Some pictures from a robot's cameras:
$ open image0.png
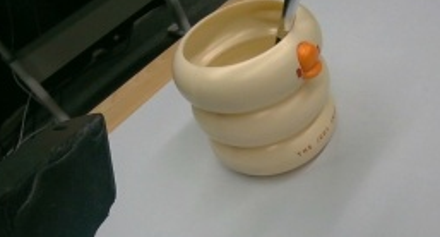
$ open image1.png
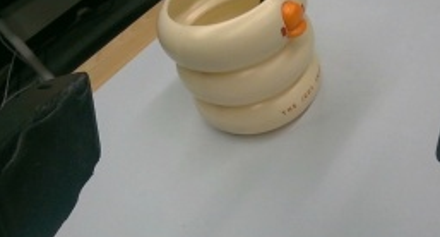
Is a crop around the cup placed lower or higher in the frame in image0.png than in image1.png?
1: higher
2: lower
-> 2: lower
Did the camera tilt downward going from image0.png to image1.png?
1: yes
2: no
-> 1: yes
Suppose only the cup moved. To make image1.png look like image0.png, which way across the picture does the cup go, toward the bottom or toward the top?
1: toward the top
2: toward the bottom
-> 2: toward the bottom
